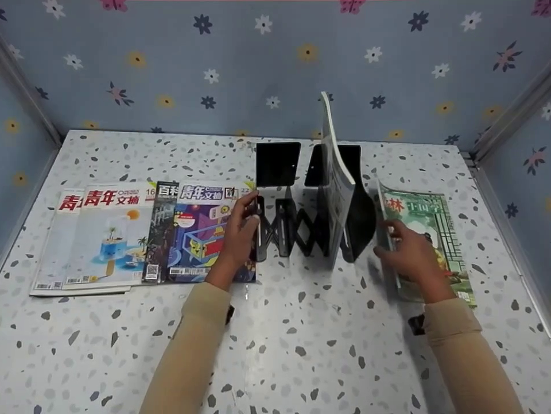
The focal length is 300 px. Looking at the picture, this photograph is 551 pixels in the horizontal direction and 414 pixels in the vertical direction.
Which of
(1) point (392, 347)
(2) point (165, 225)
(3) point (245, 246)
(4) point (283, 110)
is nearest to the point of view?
(3) point (245, 246)

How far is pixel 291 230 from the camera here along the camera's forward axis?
2.285 feet

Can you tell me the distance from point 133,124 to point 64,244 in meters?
0.36

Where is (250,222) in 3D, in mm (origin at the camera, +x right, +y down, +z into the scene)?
(-42, 26, 517)

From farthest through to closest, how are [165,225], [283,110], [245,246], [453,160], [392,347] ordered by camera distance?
[453,160], [283,110], [165,225], [392,347], [245,246]

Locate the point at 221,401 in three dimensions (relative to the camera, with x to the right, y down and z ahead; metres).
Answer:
(-0.092, 0.329, 0.503)

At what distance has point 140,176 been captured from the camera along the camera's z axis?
742mm

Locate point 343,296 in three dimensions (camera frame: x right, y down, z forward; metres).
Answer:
(0.139, 0.183, 0.628)

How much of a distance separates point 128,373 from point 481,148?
103.9cm

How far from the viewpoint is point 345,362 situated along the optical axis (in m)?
0.56

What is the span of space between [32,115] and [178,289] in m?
0.58

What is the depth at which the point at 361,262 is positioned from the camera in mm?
675

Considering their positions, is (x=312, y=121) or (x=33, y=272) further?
(x=312, y=121)

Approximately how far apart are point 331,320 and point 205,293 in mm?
266

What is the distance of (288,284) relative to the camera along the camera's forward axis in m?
0.63

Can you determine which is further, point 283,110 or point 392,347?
point 283,110

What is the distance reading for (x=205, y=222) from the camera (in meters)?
0.68

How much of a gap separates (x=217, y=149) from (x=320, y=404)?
621 mm

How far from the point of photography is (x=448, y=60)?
2.312ft

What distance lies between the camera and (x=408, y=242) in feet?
1.93

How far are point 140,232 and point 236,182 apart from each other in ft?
0.84

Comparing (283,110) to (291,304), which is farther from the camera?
(283,110)

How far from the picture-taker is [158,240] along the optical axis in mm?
643
